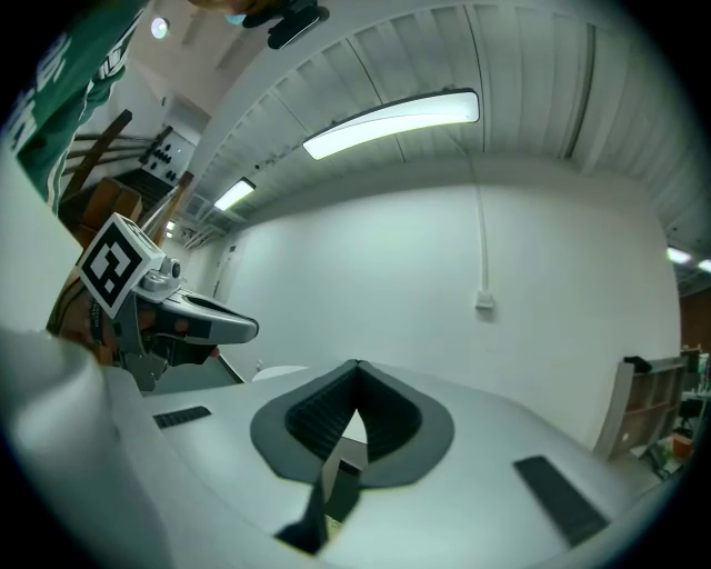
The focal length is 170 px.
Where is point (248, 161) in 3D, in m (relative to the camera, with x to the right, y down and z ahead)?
(-1.317, -1.433, 1.545)

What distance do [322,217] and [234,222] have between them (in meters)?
2.619

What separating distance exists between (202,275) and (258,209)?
8.203ft

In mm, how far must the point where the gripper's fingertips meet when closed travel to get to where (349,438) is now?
524

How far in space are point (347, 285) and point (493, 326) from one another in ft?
3.154

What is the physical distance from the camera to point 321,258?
1424 millimetres

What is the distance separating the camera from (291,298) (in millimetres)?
1465

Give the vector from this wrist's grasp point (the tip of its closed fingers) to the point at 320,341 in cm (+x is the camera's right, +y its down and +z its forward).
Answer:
(-27.6, 39.6, 108.9)

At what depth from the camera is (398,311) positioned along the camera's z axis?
1.004 meters

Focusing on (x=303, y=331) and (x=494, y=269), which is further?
(x=303, y=331)

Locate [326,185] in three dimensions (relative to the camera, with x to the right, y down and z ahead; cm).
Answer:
(-37.1, -110.2, 174.9)

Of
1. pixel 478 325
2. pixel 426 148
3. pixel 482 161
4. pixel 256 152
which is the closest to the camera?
pixel 478 325

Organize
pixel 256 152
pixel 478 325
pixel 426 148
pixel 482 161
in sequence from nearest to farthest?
pixel 478 325 < pixel 482 161 < pixel 426 148 < pixel 256 152

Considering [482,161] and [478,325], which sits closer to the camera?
[478,325]

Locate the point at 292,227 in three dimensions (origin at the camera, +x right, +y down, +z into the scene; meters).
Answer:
(-0.747, -0.616, 1.790)

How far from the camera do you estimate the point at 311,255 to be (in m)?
1.500

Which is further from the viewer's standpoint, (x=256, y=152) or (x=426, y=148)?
(x=256, y=152)

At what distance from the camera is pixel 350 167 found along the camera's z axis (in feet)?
5.057

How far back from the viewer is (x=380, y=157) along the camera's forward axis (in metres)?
1.358

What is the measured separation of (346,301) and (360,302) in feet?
0.381

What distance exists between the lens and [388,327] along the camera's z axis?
1005 mm

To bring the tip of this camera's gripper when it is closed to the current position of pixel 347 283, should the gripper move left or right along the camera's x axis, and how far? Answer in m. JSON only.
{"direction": "left", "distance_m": 0.077}

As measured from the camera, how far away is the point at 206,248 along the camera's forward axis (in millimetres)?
3814

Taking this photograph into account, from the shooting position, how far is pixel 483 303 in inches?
29.96

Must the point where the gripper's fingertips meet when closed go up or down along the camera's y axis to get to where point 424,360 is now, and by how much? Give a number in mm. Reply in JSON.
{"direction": "down", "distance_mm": 388}

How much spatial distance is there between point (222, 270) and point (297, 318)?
231.4 centimetres

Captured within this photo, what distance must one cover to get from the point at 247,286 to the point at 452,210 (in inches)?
91.80
